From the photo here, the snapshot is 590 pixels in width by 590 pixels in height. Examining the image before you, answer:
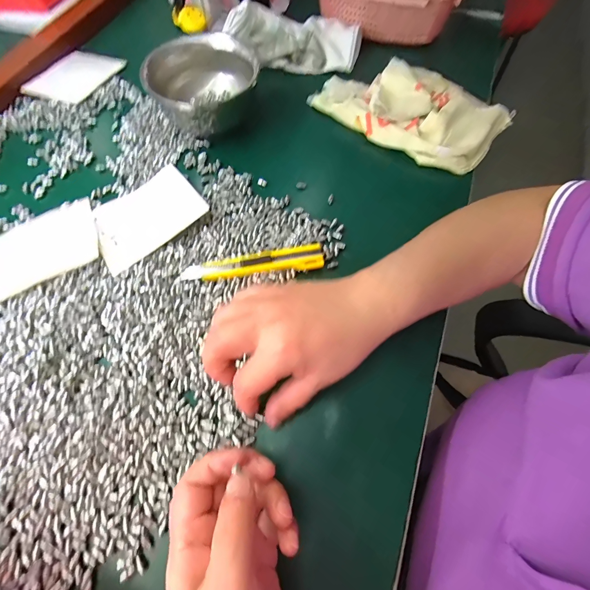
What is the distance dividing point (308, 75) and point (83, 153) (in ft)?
1.013

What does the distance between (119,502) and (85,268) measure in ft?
0.670

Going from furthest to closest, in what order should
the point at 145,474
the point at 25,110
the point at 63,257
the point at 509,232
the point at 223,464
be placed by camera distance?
1. the point at 25,110
2. the point at 63,257
3. the point at 509,232
4. the point at 145,474
5. the point at 223,464

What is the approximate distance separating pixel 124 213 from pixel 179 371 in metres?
0.181

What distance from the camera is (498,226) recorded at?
27.4 cm

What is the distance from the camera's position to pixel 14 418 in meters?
0.244

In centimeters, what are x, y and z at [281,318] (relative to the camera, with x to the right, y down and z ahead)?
(-0.9, 1.6, 20.3)

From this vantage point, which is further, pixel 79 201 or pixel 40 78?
pixel 40 78

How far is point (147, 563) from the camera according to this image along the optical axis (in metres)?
0.209

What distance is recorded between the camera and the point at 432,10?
1.332 ft

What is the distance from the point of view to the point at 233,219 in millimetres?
330

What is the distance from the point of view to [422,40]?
0.452 metres

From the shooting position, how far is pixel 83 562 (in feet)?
0.681

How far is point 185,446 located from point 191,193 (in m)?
0.234

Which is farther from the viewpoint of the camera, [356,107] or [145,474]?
[356,107]

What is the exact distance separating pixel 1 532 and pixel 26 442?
5.6 centimetres

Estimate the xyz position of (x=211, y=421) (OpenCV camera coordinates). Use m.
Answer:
(-0.065, 0.098, 0.242)

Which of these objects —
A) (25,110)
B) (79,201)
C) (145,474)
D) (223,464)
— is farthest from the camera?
(25,110)

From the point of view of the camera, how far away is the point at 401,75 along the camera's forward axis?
14.06 inches

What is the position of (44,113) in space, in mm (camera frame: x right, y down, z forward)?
(-318, -230, 397)

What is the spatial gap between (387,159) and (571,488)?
1.153ft

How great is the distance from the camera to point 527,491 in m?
0.198

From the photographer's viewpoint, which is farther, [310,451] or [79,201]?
[79,201]
